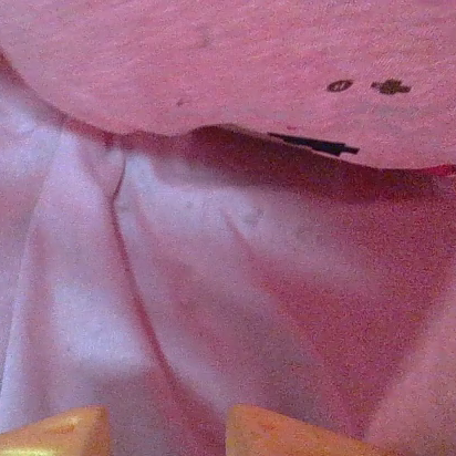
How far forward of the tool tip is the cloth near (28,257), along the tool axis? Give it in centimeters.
9.7

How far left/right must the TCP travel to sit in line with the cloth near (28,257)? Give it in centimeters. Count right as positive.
-5.9

